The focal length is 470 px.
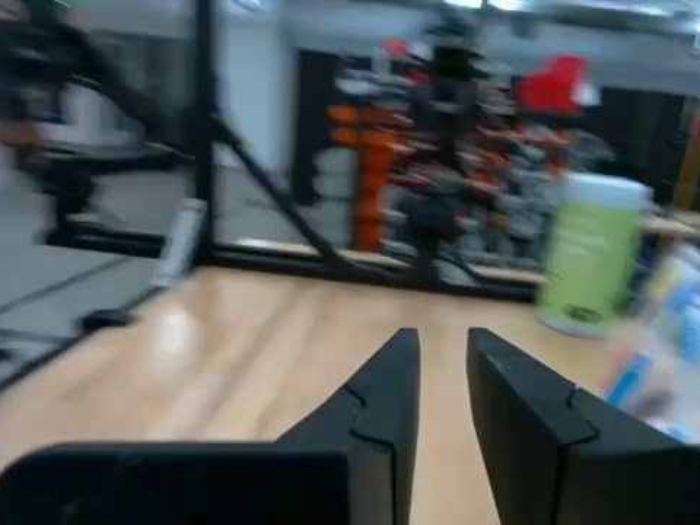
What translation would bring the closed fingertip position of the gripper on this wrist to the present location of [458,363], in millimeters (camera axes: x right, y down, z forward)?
(103, 96, 419)

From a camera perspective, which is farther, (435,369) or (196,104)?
(196,104)

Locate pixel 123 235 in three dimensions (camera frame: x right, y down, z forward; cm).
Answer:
(-38.3, -4.6, 83.9)

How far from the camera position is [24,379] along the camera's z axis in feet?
1.485

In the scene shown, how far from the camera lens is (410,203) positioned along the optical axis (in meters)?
0.707

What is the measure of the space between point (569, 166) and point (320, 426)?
2352mm

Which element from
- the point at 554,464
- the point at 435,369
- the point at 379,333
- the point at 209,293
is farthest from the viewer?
the point at 209,293

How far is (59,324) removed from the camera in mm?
554

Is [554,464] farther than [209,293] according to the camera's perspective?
No

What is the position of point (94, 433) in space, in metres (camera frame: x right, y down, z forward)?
(-0.198, 0.134, 0.385)

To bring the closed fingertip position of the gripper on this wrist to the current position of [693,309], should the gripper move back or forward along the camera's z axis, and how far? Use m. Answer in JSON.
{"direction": "forward", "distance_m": 0.159}

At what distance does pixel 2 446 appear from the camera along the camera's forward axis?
367mm

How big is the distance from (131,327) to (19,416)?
17.3 centimetres

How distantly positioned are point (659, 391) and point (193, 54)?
0.702 metres

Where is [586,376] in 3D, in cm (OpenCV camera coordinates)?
(27.1, 13.1, 51.2)

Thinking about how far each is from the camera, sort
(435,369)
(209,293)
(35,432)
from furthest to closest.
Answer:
1. (209,293)
2. (435,369)
3. (35,432)

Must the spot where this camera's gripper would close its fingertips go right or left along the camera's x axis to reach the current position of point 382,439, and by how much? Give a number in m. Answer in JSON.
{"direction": "left", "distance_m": 0.017}

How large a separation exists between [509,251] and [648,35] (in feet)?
10.517

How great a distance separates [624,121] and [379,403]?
4756 millimetres

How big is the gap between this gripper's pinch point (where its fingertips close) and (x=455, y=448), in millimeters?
321

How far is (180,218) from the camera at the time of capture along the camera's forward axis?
2.545ft

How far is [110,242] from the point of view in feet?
2.688

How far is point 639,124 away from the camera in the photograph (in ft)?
12.820

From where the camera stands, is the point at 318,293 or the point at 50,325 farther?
the point at 318,293

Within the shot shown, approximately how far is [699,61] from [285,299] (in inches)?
191.50

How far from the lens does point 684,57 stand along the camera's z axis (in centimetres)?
389.4

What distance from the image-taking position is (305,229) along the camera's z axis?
75.4cm
